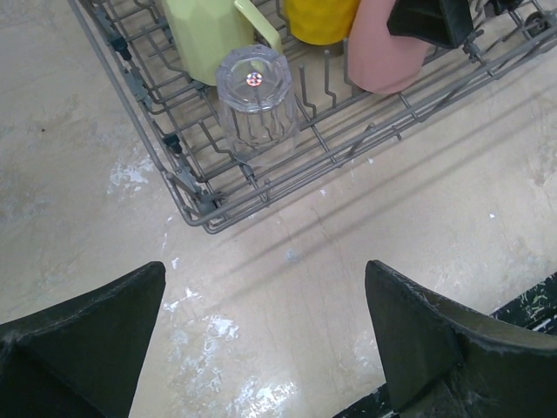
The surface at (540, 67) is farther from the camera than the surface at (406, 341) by 13 inches.
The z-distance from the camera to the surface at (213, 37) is 12 inches.
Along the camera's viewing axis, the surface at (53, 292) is 15 inches out.
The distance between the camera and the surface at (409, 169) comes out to 16 inches.
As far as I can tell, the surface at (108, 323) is 4 inches from the camera.
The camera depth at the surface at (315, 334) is 15 inches.
